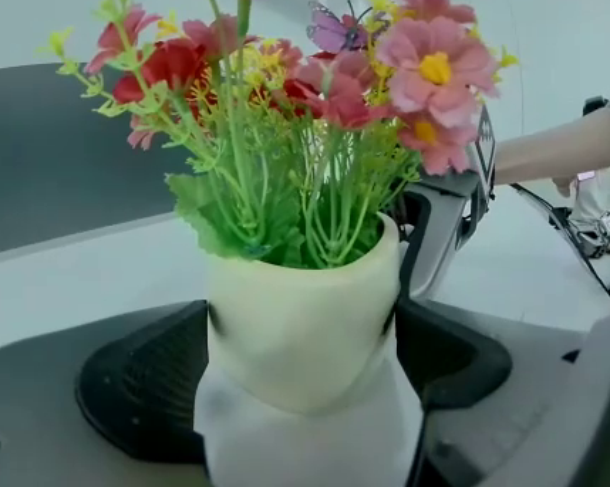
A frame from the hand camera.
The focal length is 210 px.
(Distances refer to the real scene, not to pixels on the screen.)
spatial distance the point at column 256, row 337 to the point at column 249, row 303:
1.4 centimeters
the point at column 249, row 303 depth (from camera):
7.0 centimeters
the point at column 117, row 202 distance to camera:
26.4 centimeters
